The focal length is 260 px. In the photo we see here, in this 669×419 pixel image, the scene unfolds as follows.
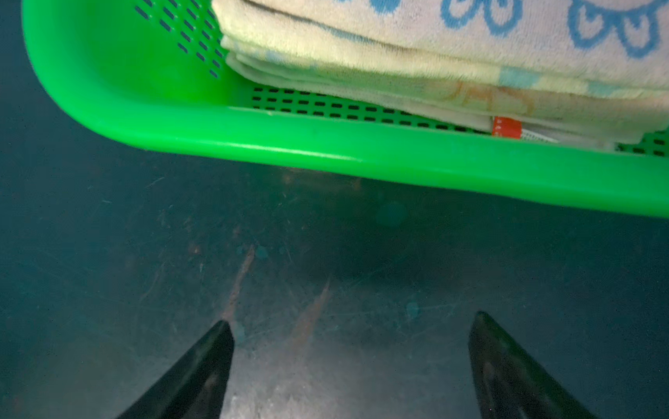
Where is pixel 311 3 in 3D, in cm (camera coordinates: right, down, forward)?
(-1.2, -9.9, 12.7)

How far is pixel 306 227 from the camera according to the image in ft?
0.56

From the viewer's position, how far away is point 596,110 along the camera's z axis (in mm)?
131

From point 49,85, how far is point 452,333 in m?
0.21

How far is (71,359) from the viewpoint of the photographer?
0.17m

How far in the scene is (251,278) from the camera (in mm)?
171

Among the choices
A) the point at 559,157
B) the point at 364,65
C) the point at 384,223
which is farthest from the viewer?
the point at 384,223

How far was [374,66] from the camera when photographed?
0.455 feet

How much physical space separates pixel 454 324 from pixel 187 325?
0.16 meters

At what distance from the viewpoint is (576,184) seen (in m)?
0.07

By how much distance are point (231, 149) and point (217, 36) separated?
0.375 feet

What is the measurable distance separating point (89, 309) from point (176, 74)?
15.1 cm

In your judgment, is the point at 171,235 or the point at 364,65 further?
the point at 171,235

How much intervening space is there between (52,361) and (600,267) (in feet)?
1.09

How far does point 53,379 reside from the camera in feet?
0.57

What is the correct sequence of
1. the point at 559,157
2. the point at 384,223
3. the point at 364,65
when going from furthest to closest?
1. the point at 384,223
2. the point at 364,65
3. the point at 559,157

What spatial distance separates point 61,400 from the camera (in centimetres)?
17.3

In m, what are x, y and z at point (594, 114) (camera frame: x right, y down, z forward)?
(0.137, -0.047, 0.132)

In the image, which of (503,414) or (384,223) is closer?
(503,414)

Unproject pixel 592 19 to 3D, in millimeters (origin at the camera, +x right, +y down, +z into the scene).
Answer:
(125, -85, 116)

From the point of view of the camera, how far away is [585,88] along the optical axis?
0.12 metres

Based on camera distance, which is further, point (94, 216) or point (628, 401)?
point (94, 216)

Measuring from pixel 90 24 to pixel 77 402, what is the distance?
19.7cm
